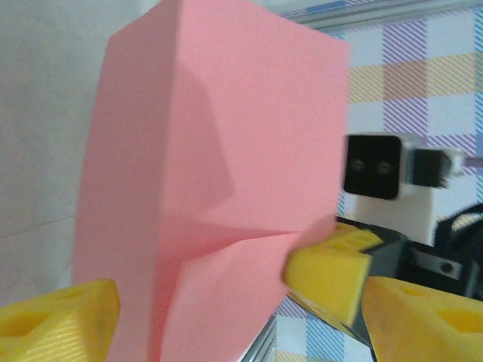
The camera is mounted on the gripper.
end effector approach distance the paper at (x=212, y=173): 3.8 cm
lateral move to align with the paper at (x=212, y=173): left by 1.0 cm
